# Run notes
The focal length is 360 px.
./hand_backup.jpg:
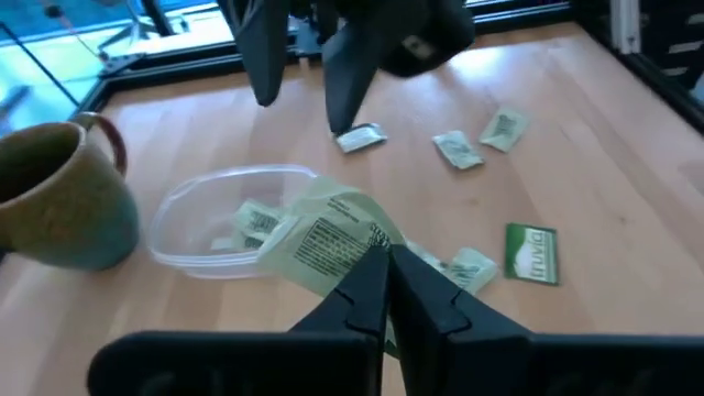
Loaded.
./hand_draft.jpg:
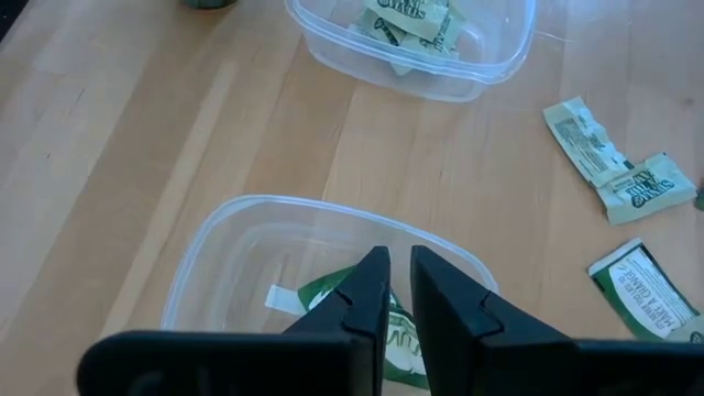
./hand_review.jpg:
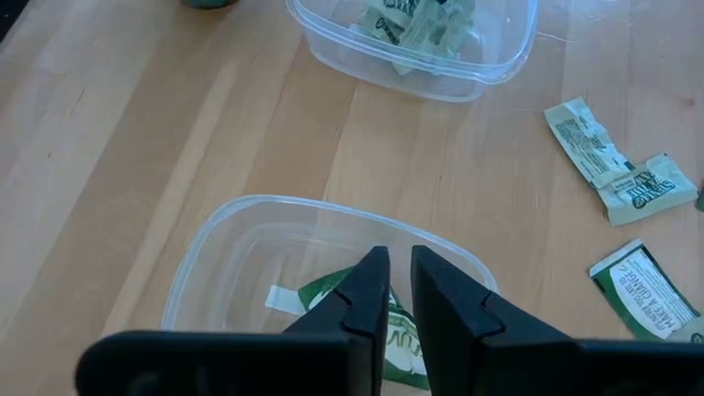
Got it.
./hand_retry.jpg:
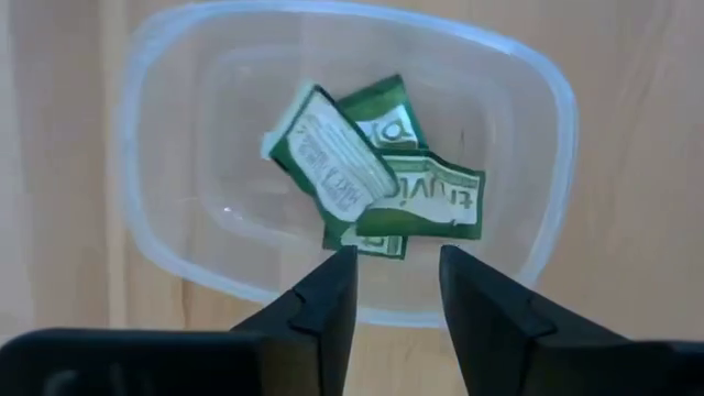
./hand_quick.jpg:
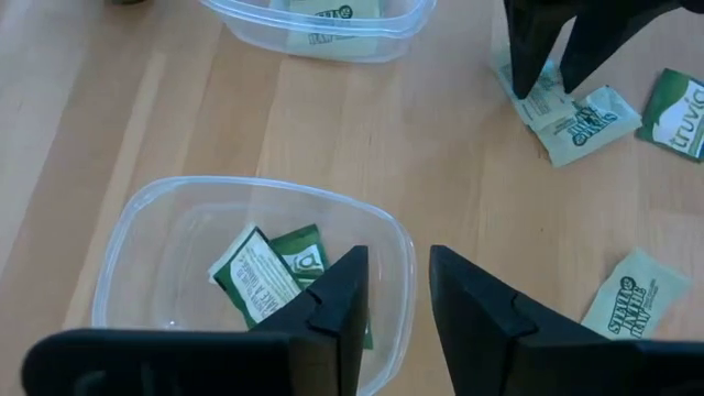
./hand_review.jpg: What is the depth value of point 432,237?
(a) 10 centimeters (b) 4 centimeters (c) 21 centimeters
c

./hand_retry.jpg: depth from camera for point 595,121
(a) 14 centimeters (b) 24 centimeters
a

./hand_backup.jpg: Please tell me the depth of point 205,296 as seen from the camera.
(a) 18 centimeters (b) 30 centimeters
b

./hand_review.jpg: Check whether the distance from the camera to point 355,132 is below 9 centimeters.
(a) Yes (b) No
b

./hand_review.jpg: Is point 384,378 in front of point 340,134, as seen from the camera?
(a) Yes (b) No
a

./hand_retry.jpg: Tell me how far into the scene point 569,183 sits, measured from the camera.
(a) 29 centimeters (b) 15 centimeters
b

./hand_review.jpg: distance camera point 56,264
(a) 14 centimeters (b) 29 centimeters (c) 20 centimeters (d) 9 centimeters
c

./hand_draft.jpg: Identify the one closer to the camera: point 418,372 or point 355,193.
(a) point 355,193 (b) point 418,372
b

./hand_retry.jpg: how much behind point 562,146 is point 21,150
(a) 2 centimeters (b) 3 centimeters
b

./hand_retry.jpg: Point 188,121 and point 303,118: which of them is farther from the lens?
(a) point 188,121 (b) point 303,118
a

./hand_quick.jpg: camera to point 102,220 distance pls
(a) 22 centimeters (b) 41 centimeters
a

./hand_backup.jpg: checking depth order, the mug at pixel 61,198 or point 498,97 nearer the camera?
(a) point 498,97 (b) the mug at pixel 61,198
b

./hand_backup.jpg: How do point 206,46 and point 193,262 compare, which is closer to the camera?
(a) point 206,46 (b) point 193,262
b

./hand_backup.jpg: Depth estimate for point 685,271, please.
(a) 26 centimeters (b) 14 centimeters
a

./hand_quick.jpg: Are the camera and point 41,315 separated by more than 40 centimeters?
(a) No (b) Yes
a

